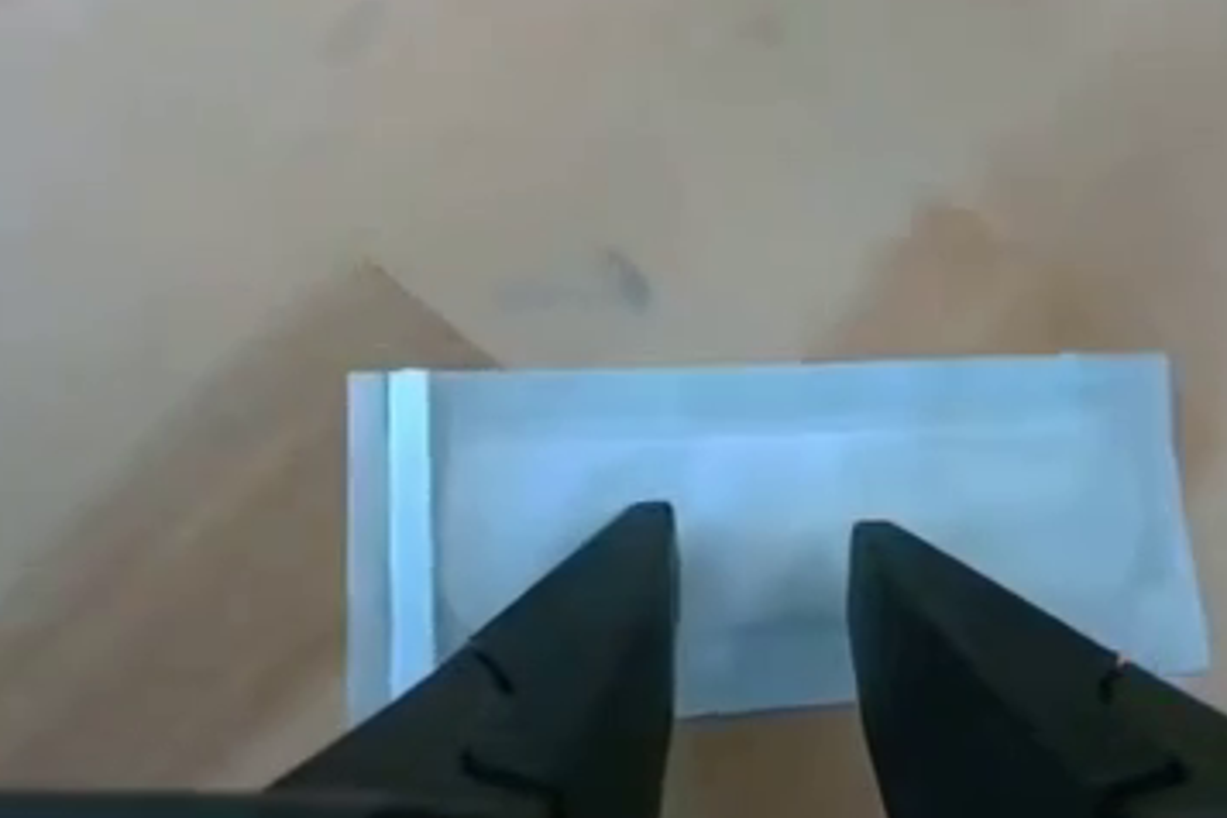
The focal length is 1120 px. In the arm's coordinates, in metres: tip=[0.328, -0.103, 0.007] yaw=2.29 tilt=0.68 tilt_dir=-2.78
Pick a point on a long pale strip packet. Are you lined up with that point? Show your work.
Long pale strip packet: pixel (915, 445)
Where the gripper would land if it went straight down: (741, 566)
Error right in the image ≈ 0.019 m
Error up in the image ≈ 0.013 m
Image right, in the arm's axes = (cos(yaw), sin(yaw)) = (cos(2.29), sin(2.29)) = (-0.659, 0.752)
Image up, in the arm's axes = (-sin(yaw), cos(yaw)) = (-0.752, -0.659)
Move = error right × image right + error up × image up = 0.019 × (-0.659, 0.752) + 0.013 × (-0.752, -0.659) = (-0.022, 0.006) m
Goal = tip + move = (0.328, -0.103) + (-0.022, 0.006) = (0.306, -0.097) m
Distance to move = √((-0.022)² + 0.006²) = 0.023 m
Lined up (within 0.02 m)? 0.023 ≥ 0.02, so no
